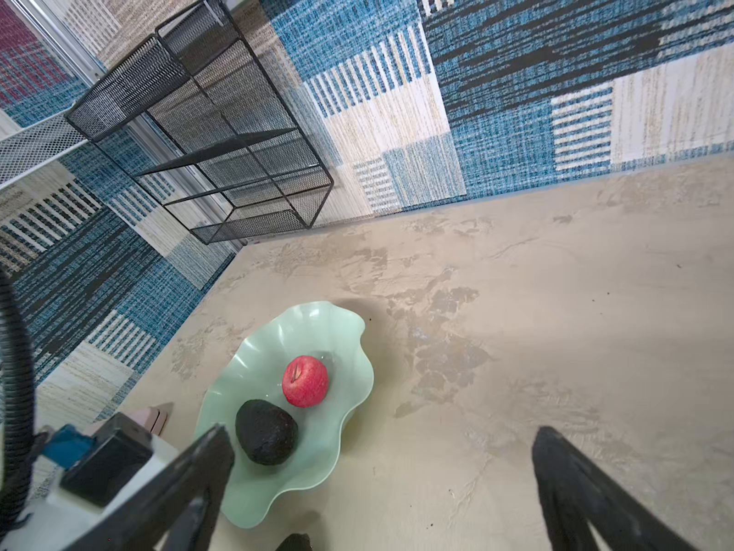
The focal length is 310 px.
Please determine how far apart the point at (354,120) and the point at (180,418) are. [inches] 21.0 in
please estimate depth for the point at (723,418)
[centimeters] 21.4 cm
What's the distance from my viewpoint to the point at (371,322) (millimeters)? 442 mm
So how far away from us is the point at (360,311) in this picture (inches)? 18.4 in
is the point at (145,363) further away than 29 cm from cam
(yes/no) Yes
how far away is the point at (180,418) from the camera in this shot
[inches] 19.7 in
